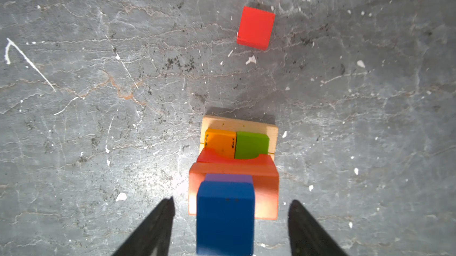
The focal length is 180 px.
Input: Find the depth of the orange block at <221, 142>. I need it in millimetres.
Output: The depth is 163 millimetres.
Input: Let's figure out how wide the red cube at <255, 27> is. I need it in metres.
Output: About 0.030 metres.
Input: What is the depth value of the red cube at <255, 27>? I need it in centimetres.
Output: The red cube at <255, 27> sits about 16.8 centimetres away.
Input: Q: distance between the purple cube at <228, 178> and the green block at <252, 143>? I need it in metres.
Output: I get 0.057 metres.
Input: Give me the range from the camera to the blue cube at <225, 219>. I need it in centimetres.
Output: 8.9 centimetres or so.
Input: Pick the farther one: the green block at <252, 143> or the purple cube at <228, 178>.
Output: I think the green block.
